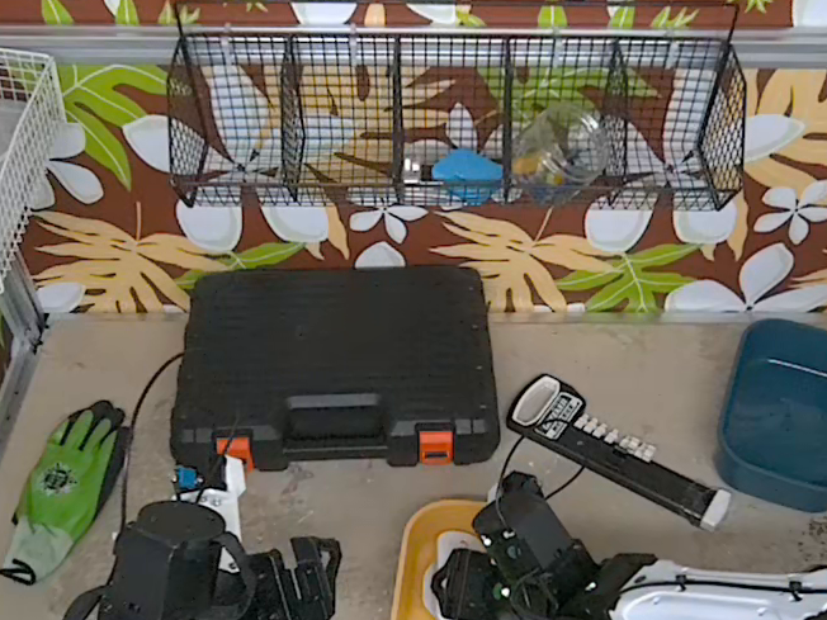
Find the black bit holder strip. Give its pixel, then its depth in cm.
(547, 406), 112.2 cm
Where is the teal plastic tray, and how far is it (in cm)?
(803, 398), 116.7 cm
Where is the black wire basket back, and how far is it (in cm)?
(308, 105), 99.4 cm
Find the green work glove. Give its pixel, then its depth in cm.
(84, 459), 106.4 cm
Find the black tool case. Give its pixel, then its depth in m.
(396, 363), 1.081 m
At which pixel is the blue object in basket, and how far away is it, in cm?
(471, 176), 95.7 cm
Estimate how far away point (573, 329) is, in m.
1.231
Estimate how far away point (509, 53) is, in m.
0.927
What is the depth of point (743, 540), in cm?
102.2
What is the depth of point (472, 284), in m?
1.173
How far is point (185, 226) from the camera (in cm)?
115.7
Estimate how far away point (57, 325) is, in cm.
123.5
